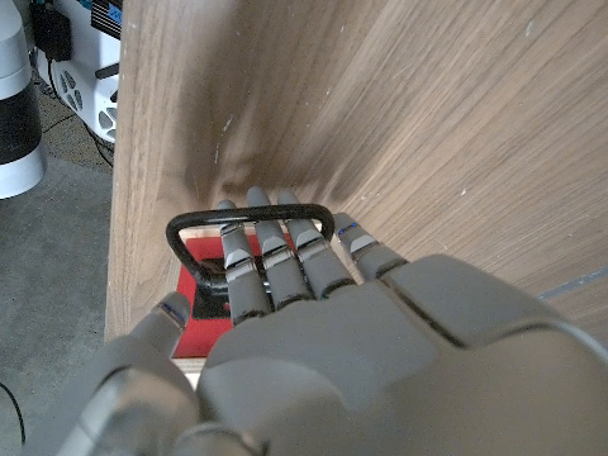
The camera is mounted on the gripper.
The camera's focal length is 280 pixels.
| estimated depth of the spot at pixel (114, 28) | 21.2 in |
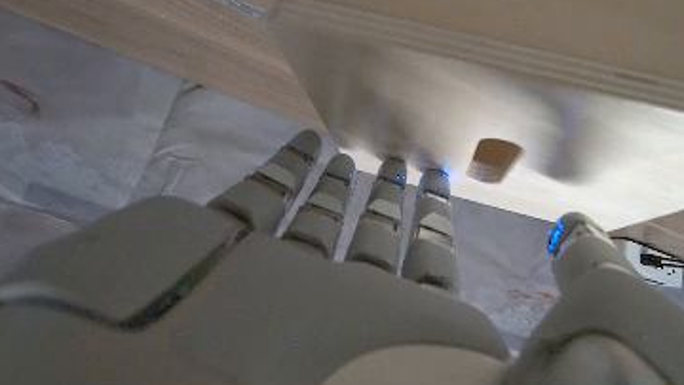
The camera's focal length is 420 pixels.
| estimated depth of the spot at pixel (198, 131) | 23.6 in |
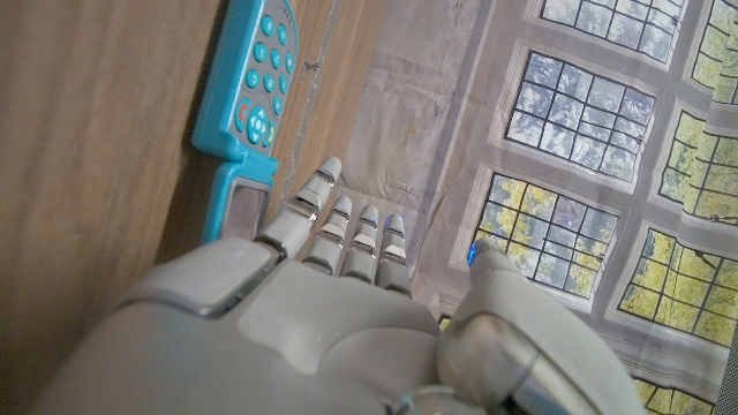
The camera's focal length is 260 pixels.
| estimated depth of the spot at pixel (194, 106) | 4.8 in |
